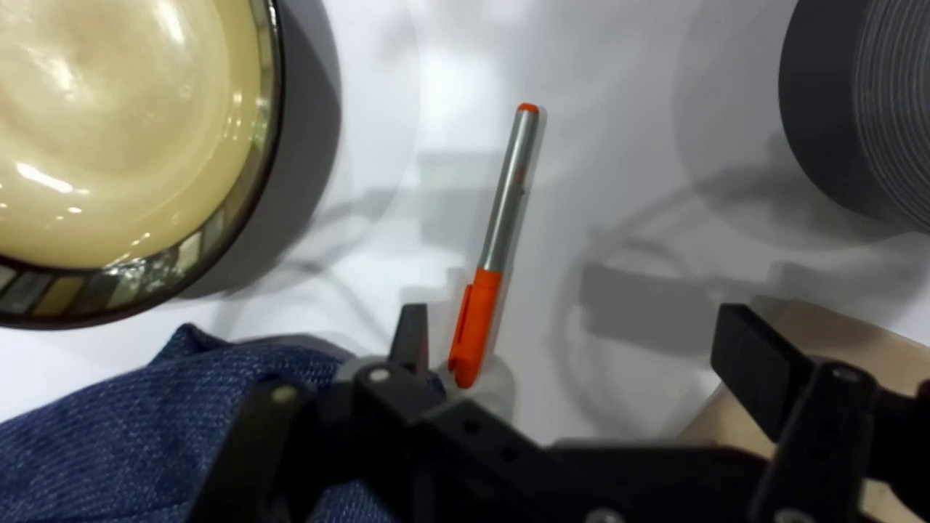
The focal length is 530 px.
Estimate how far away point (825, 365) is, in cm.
12.0
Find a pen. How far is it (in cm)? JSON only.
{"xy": [506, 210], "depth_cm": 24.5}
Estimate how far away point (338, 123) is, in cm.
23.9
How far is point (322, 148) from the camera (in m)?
0.243
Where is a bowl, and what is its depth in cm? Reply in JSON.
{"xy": [117, 137], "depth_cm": 22.9}
